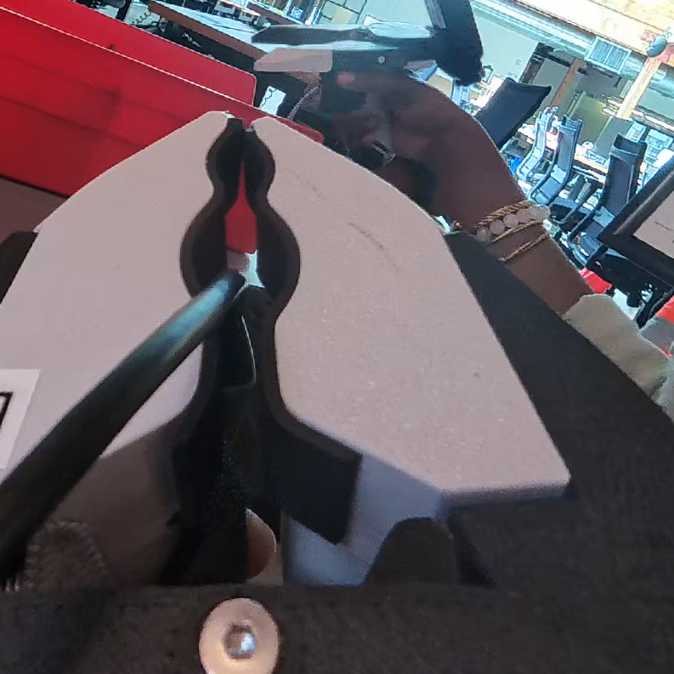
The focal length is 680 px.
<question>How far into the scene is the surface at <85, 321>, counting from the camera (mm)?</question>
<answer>Estimated at 85 mm.</answer>
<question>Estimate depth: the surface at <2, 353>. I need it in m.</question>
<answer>0.080 m from the camera.</answer>
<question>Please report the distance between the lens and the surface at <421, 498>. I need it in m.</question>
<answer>Looks like 0.067 m.</answer>
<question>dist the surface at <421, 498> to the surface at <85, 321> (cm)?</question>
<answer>Just about 4.6 cm.</answer>
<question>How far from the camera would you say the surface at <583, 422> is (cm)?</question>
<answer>8.1 cm.</answer>
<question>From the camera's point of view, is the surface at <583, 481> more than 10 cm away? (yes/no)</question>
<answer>No</answer>
